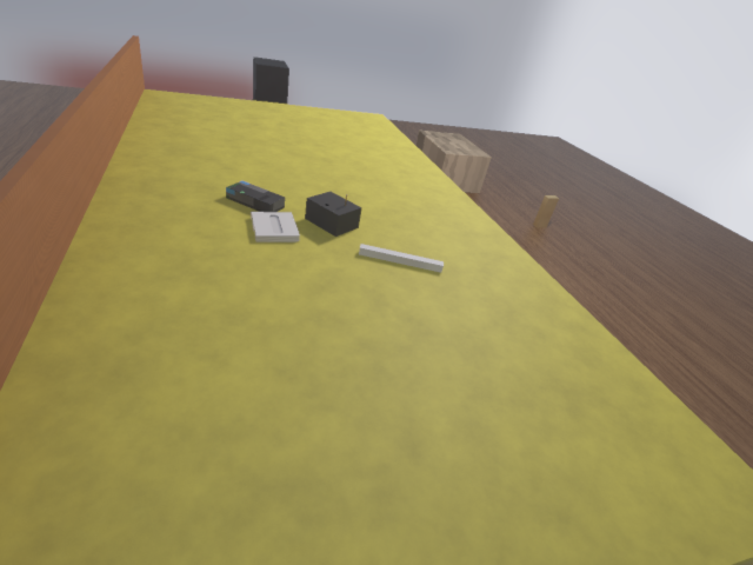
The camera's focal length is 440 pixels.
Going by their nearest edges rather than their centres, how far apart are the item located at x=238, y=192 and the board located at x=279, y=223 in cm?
1.0cm
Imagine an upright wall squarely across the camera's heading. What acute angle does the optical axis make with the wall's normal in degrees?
34 deg
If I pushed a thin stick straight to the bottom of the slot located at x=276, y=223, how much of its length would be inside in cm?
0.4cm
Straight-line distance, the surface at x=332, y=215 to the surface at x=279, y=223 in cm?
12.2cm
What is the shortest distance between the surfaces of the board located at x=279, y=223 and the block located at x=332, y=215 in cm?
3.2cm
